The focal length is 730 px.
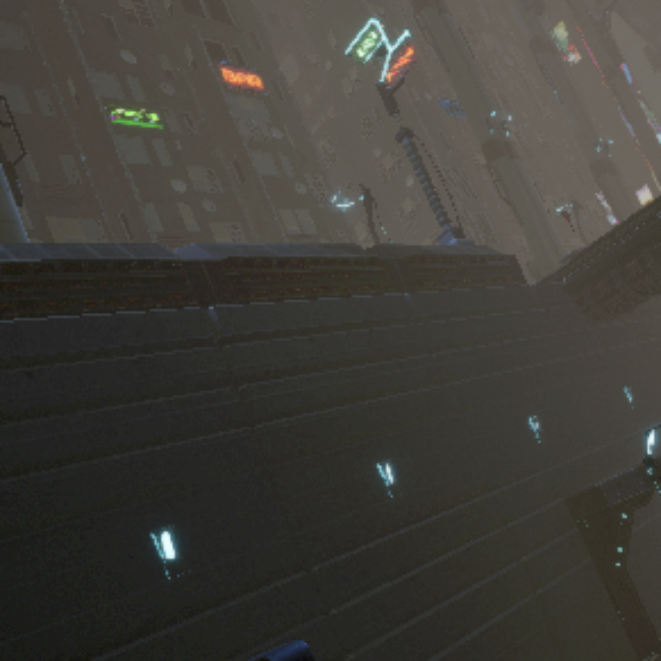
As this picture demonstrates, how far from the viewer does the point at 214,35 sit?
3722 cm

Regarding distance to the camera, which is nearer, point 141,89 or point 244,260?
point 244,260

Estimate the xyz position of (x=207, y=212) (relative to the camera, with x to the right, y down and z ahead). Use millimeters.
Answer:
(-4869, -4877, 33674)

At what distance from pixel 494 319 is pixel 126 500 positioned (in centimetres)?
1244

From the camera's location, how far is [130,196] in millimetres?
29931

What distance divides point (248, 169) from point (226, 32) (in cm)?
797

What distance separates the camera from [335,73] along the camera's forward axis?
4804 centimetres

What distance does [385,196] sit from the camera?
45.7 metres

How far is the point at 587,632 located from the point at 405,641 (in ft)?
20.8

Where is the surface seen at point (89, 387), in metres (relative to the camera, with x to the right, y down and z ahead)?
(-4.16, 1.11, 14.30)

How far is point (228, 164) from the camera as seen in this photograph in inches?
1387

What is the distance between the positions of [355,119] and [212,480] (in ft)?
118

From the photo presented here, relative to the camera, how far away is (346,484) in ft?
53.7

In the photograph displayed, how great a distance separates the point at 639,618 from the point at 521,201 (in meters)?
22.2

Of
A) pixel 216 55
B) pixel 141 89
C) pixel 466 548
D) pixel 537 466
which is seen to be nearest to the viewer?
pixel 466 548

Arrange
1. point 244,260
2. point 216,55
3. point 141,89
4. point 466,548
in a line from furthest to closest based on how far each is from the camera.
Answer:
point 216,55 > point 141,89 > point 244,260 > point 466,548

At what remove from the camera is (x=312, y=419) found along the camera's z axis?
16522 millimetres

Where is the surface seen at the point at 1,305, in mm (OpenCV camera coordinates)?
(-5753, -341, 14913)

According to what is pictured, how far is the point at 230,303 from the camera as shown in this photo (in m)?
17.5

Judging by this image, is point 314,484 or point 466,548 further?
point 466,548

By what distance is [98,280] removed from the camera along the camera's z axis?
16170 mm

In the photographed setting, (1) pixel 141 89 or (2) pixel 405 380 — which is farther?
(1) pixel 141 89

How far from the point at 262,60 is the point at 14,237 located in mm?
24133
